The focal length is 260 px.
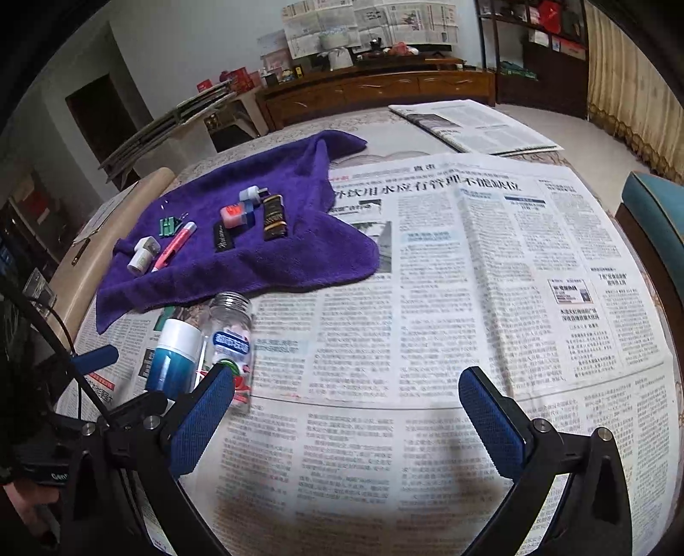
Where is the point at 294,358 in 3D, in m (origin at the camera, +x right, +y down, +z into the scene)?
(-0.035, 0.044, 0.171)

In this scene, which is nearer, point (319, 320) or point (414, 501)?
point (414, 501)

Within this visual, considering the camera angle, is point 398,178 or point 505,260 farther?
point 398,178

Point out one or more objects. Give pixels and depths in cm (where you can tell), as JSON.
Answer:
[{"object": "folded paper", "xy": [475, 124], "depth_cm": 32.8}, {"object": "blue chair", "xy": [654, 214]}, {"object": "clear jar", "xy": [231, 338]}]

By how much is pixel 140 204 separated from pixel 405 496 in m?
0.669

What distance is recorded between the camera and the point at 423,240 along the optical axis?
0.673 feet

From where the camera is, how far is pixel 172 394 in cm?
14.7

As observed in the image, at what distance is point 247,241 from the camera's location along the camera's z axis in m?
0.250

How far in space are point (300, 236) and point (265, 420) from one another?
12.8 cm

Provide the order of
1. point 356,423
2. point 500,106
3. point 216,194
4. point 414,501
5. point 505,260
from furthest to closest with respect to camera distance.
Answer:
point 500,106, point 216,194, point 505,260, point 356,423, point 414,501

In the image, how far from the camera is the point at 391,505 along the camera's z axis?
105 millimetres

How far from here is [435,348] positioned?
0.154 meters

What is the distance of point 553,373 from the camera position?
118 mm

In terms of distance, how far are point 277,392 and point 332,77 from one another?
82.92 inches

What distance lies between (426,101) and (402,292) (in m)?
2.041

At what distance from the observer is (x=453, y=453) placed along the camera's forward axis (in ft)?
0.376

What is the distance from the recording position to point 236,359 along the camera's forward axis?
0.156 m

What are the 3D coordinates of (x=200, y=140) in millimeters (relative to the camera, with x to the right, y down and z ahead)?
(-929, -962, 1279)
